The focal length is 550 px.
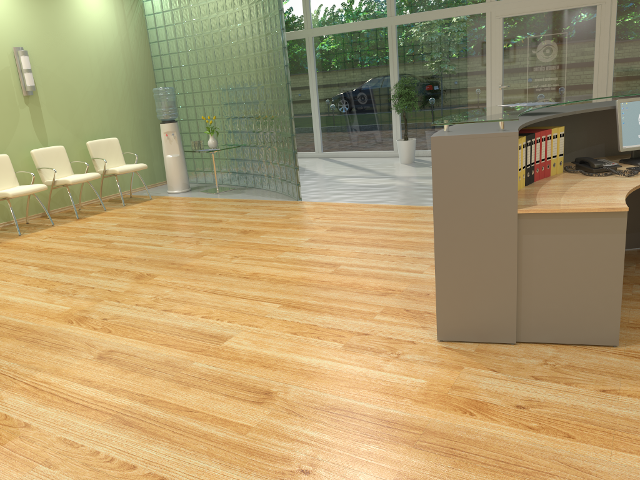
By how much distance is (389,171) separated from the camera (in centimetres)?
842

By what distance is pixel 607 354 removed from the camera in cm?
267

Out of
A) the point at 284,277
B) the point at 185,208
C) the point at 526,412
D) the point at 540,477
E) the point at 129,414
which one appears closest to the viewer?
the point at 540,477

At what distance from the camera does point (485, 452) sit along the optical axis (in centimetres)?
205

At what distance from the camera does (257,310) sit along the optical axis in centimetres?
356

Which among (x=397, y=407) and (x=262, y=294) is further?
(x=262, y=294)

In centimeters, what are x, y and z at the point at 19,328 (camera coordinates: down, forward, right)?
(58, 362, -197)

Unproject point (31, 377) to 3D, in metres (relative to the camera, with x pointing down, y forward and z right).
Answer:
(0.73, 2.94, -1.53)

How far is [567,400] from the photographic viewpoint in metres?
2.32

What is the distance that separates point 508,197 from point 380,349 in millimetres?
1004

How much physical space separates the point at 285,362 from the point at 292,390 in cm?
29

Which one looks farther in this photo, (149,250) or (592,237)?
(149,250)

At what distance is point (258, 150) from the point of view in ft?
25.2

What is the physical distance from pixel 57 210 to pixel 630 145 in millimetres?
6800

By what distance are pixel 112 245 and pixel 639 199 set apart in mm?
4625

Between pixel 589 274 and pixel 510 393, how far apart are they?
72cm

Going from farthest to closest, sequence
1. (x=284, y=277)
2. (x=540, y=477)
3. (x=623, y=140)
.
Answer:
(x=284, y=277), (x=623, y=140), (x=540, y=477)

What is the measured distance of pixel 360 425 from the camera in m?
2.28

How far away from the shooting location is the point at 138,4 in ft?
27.6

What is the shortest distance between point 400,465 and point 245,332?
1.47 metres

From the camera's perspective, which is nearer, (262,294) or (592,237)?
(592,237)

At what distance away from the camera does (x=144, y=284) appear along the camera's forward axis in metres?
4.26

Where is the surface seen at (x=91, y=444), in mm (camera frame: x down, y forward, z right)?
(853, 2318, -955)
